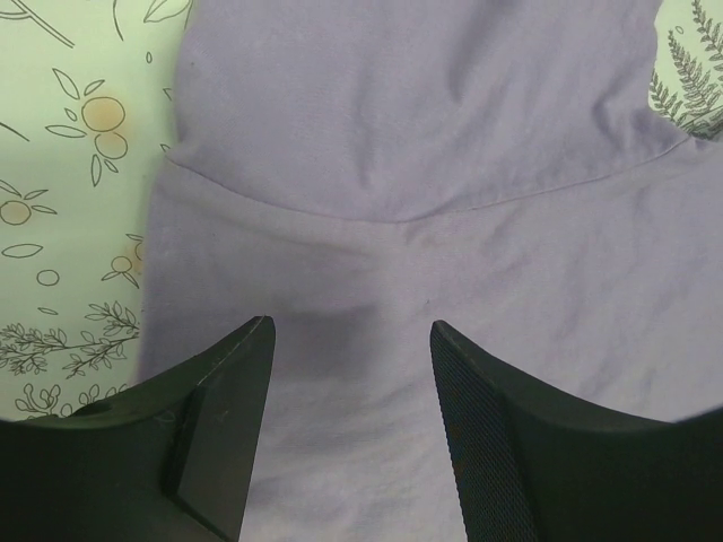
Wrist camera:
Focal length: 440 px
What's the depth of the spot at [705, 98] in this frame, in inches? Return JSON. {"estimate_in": 8.3}
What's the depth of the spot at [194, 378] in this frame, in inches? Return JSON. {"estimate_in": 3.6}
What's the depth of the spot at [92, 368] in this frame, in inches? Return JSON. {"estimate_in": 6.1}
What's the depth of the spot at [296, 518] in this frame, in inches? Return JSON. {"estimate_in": 7.2}
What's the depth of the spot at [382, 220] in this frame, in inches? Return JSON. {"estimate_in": 6.9}
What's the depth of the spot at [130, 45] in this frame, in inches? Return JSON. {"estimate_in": 5.6}
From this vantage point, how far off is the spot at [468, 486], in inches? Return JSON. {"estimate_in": 3.9}
